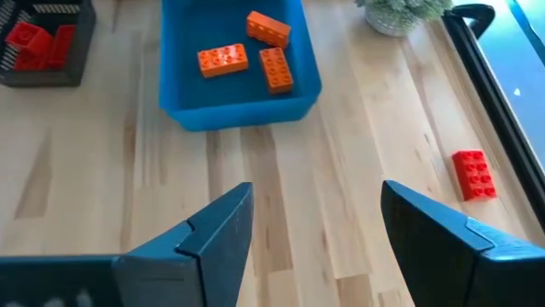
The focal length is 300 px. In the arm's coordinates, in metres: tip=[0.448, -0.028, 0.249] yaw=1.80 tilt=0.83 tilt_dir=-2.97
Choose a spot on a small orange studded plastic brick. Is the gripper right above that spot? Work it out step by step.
Small orange studded plastic brick: at (275, 67)
Where the gripper would land: (287, 260)
Gap right in the image ≈ -0.022 m
Gap up in the image ≈ 0.250 m
Image right, in the arm's axes = (cos(yaw), sin(yaw)) = (cos(1.80), sin(1.80)) = (-0.227, 0.974)
Image up, in the arm's axes = (-sin(yaw), cos(yaw)) = (-0.974, -0.227)
Move = gap right * image right + gap up * image up = -0.022 * (-0.227, 0.974) + 0.250 * (-0.974, -0.227) = (-0.239, -0.078) m
Target = tip + move = (0.448, -0.028) + (-0.239, -0.078) = (0.209, -0.106) m
Distance to move = sqrt((-0.239)^2 + (-0.078)^2) = 0.251 m
Lined up (within 0.02 m)? 0.251 >= 0.02, so no
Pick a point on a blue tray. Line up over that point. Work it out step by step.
Blue tray: at (243, 96)
Where the gripper would land: (287, 260)
Gap right in the image ≈ -0.066 m
Gap up in the image ≈ 0.217 m
Image right, in the arm's axes = (cos(yaw), sin(yaw)) = (cos(1.80), sin(1.80)) = (-0.227, 0.974)
Image up, in the arm's axes = (-sin(yaw), cos(yaw)) = (-0.974, -0.227)
Move = gap right * image right + gap up * image up = -0.066 * (-0.227, 0.974) + 0.217 * (-0.974, -0.227) = (-0.196, -0.114) m
Target = tip + move = (0.448, -0.028) + (-0.196, -0.114) = (0.252, -0.142) m
Distance to move = sqrt((-0.196)^2 + (-0.114)^2) = 0.227 m
Lined up to begin with (within 0.02 m)? 0.227 >= 0.02, so no
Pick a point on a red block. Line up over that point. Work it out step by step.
Red block: at (471, 165)
Where the gripper would land: (287, 260)
Gap right in the image ≈ 0.239 m
Gap up in the image ≈ 0.115 m
Image right, in the arm's axes = (cos(yaw), sin(yaw)) = (cos(1.80), sin(1.80)) = (-0.227, 0.974)
Image up, in the arm's axes = (-sin(yaw), cos(yaw)) = (-0.974, -0.227)
Move = gap right * image right + gap up * image up = 0.239 * (-0.227, 0.974) + 0.115 * (-0.974, -0.227) = (-0.166, 0.207) m
Target = tip + move = (0.448, -0.028) + (-0.166, 0.207) = (0.282, 0.179) m
Distance to move = sqrt((-0.166)^2 + 0.207^2) = 0.265 m
Lined up to begin with (within 0.02 m)? 0.265 >= 0.02, so no
